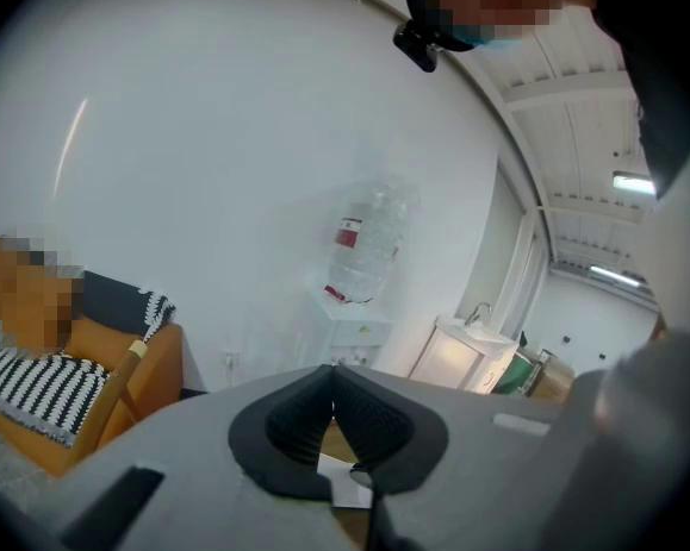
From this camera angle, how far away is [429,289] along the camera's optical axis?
1.191 m

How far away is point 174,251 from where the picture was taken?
0.538 meters

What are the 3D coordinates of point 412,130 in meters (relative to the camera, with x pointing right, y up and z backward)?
(0.395, 0.820, -0.831)

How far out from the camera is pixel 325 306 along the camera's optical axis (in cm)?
61.4

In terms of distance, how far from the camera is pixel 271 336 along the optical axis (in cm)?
79.8

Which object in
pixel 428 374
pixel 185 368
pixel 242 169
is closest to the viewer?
pixel 242 169

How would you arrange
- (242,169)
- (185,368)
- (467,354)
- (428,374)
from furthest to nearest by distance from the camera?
(428,374)
(467,354)
(185,368)
(242,169)

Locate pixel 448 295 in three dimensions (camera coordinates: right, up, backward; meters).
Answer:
(0.821, -0.157, -1.323)

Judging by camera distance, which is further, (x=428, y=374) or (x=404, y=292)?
(x=428, y=374)

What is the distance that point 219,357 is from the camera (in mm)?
714

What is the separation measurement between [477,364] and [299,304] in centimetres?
120.0

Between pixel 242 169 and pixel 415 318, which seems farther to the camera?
pixel 415 318

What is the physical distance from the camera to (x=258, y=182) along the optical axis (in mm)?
617

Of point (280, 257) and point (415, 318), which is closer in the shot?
point (280, 257)

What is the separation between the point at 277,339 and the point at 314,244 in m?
0.497

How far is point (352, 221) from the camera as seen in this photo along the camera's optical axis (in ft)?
2.020

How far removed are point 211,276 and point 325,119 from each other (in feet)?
2.764

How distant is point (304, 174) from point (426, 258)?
2.808ft

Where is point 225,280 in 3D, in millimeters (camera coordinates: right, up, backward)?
(-494, -19, -656)

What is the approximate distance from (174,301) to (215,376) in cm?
44.8

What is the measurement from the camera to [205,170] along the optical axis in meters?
0.518

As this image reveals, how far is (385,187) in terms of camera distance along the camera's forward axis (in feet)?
1.989

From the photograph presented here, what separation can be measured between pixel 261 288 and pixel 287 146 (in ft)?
2.006
